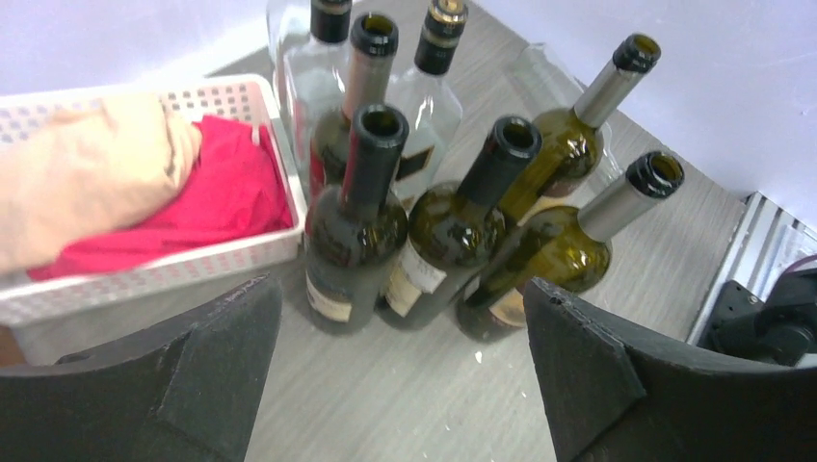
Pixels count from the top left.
**Question:** How long is a straight line from the fingertips to the wine bottle at (554, 249)?
A: 5.8 cm
B: 36.1 cm
C: 10.6 cm
D: 19.6 cm
**Answer:** D

**Question:** Does the green labelled bottle at (373, 36) lie left or right of the jaws?
A: left
B: right
**Answer:** A

**Question:** How much approach distance remains between the fingertips and the green labelled bottle at (373, 36)?
A: 5.7 cm
B: 9.6 cm
C: 16.0 cm
D: 3.4 cm
**Answer:** C

